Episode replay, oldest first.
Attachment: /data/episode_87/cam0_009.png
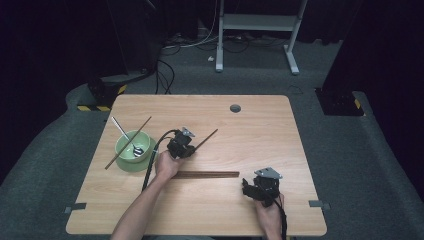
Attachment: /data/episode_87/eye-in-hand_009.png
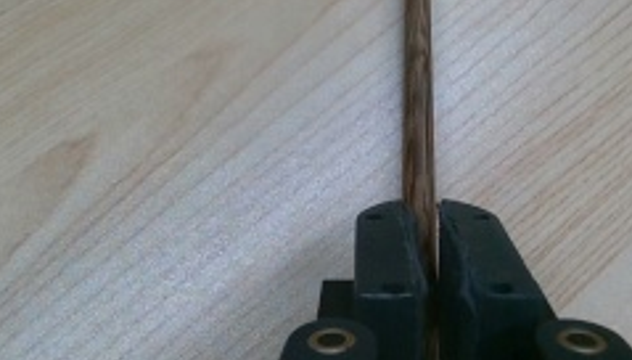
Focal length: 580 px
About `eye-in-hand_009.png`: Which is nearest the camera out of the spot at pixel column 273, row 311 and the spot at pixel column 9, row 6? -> the spot at pixel column 273, row 311
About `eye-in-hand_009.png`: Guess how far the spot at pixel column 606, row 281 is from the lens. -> 0.109m
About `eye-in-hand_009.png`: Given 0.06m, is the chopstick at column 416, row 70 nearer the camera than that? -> no
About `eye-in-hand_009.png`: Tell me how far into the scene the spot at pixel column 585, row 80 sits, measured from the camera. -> 0.127m
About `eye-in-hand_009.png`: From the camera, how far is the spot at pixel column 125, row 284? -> 0.117m
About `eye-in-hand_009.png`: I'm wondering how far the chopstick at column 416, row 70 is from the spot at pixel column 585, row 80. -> 0.039m
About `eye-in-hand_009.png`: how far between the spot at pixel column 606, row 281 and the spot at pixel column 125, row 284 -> 0.097m
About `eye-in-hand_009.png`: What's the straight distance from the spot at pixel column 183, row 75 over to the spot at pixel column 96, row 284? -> 0.050m
